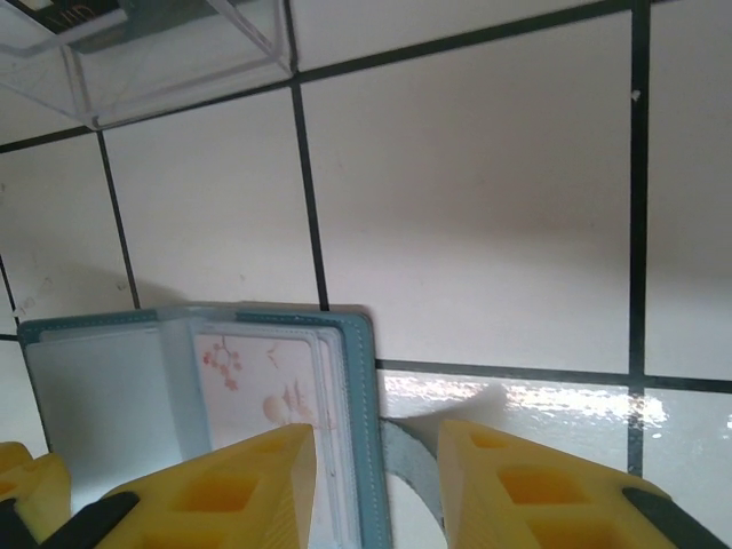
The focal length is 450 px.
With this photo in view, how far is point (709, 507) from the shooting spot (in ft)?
0.422

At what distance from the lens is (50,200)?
8.48 inches

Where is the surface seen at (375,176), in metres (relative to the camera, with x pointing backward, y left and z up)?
(-0.147, -0.003, 0.033)

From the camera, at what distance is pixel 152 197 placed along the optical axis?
7.41 inches

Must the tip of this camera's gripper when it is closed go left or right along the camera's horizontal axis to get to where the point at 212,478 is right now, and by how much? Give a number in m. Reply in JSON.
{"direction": "left", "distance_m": 0.026}

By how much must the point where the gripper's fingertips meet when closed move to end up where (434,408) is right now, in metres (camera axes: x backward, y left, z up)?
(-0.064, -0.022, -0.011)

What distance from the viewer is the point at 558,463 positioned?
6.9 centimetres

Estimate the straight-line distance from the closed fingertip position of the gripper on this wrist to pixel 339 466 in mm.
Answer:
86

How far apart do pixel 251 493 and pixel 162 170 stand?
155 millimetres

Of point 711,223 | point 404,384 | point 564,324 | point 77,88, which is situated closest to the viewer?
point 711,223

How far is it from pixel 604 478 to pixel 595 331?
7.5 cm

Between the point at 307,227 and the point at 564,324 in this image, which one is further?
the point at 307,227

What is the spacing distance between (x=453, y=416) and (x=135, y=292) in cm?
15.1

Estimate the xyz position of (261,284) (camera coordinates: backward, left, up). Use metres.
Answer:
(-0.175, 0.040, -0.002)

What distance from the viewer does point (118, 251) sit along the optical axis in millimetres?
204

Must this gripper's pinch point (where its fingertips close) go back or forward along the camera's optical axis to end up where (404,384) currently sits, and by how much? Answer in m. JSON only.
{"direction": "forward", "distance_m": 0.067}

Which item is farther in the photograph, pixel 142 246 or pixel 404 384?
pixel 142 246

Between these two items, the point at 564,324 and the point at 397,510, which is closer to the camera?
the point at 564,324

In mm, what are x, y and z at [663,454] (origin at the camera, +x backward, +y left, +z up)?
(-130, -87, -51)

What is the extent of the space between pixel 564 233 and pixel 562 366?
4.0 centimetres

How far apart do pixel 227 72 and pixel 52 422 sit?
16.9 cm

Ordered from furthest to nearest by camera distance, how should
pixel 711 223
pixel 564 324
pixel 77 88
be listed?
pixel 77 88 → pixel 564 324 → pixel 711 223

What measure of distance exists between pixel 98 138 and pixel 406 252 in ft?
0.478

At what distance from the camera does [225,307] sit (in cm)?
18.6

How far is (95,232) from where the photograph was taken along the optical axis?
0.208 metres

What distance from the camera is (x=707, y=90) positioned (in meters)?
0.107

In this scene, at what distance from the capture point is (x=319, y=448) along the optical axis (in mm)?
171
